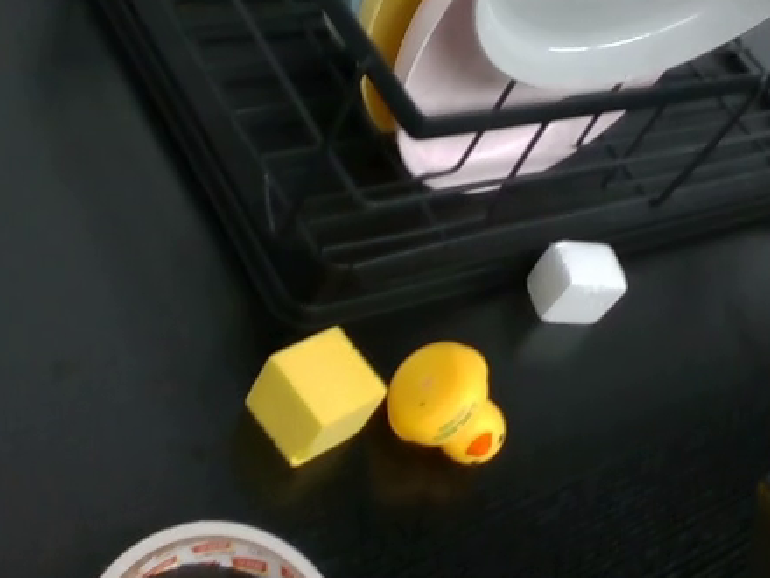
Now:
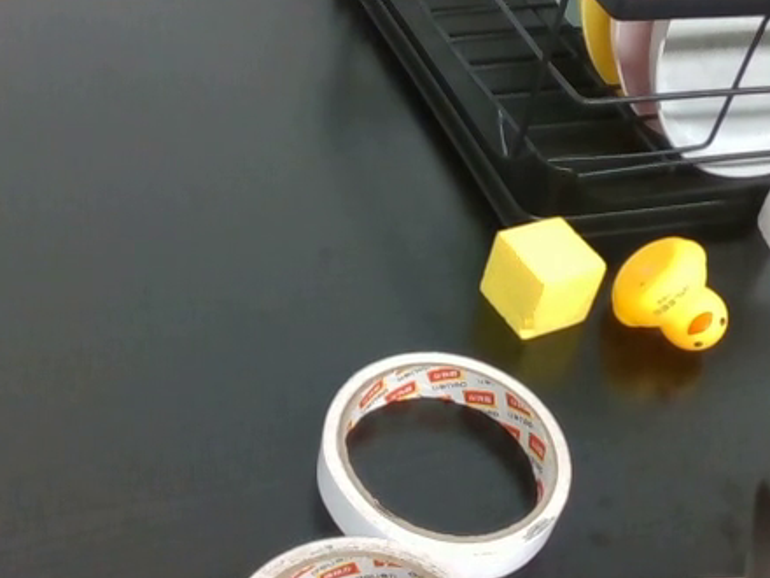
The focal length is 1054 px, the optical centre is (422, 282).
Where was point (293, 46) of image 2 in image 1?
[6, 49]
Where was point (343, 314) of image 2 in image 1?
[87, 457]
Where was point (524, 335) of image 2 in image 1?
[295, 462]
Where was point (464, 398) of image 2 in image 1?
[232, 562]
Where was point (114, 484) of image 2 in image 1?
out of view
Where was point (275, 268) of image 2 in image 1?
out of view
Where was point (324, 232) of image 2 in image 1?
[58, 336]
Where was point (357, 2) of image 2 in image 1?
out of view
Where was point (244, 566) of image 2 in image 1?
out of view
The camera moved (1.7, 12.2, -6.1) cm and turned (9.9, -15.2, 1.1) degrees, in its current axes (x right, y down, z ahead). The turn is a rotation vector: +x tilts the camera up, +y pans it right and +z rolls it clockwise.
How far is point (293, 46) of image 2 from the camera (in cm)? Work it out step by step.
In image 1: (6, 49)
Lens distortion: small
With the camera's turn undone = (6, 49) rotated by (-9.9, 15.2, -1.1) degrees = (308, 249)
Parallax in y = 249 - 46 = 203 px
Pixels from centre = 249 - 282 = -33 px
Depth = (focal length * move down - pixels from centre * move ahead) / parallax = (1054 * 12.2 - (-33) * (-6.1)) / 203 = (12858.8 - 201.3) / 203 = 12657.5 / 203 = 62.4 cm
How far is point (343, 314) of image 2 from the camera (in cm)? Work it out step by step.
In image 1: (87, 457)
Lens distortion: small
With the camera's turn undone = (87, 457) rotated by (-9.9, 15.2, -1.1) degrees = (375, 643)
Parallax in y = 643 - 314 = 329 px
Pixels from centre = 643 - 282 = 361 px
Depth = (focal length * move down - pixels from centre * move ahead) / parallax = (1054 * 12.2 - 361 * (-6.1)) / 329 = (12858.8 - (-2202.1)) / 329 = 15060.9 / 329 = 45.8 cm
